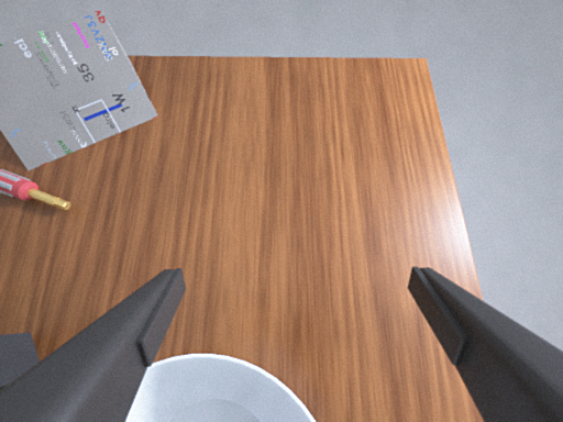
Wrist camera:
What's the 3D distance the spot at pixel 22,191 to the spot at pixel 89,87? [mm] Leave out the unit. 108
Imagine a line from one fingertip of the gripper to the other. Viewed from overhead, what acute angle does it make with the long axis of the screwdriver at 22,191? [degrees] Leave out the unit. 21
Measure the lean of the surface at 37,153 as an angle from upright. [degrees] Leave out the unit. 59
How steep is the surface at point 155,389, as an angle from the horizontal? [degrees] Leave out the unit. 55
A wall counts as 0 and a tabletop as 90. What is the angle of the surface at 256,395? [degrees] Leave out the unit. 40
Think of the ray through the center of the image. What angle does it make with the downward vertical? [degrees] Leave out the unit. 20
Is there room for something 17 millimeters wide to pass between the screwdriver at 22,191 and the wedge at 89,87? No.
